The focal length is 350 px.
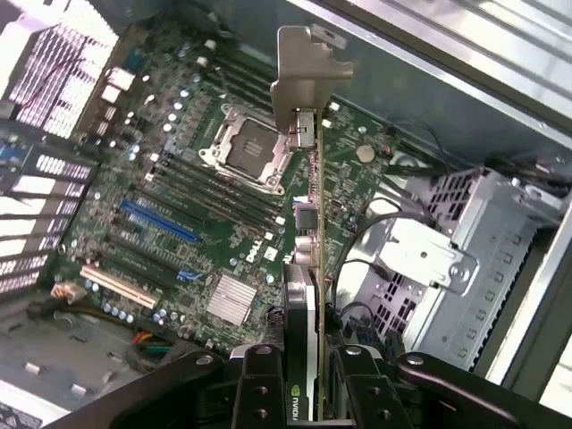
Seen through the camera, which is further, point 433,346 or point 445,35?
point 445,35

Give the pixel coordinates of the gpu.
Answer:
[311,223]

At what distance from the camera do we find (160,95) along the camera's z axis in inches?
15.12

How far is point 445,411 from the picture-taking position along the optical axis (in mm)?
92

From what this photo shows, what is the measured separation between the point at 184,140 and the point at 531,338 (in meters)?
0.36

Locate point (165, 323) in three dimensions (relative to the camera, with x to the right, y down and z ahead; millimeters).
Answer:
(-131, 116, 385)

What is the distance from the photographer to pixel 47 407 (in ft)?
0.79

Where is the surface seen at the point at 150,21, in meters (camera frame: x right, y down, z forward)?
(-0.143, -0.209, 0.370)

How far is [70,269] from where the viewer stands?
15.07 inches

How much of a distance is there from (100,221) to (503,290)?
1.346 feet

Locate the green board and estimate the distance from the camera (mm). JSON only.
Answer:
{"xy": [178, 223], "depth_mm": 385}

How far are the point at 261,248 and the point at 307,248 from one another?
23.8 centimetres

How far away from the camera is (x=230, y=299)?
0.38 m

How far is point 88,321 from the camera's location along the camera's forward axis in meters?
0.36

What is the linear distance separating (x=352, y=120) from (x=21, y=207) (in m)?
0.33

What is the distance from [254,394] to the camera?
3.20 inches

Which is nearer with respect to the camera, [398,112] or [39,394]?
[39,394]

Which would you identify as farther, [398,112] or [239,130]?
[239,130]

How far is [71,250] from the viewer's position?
383 millimetres
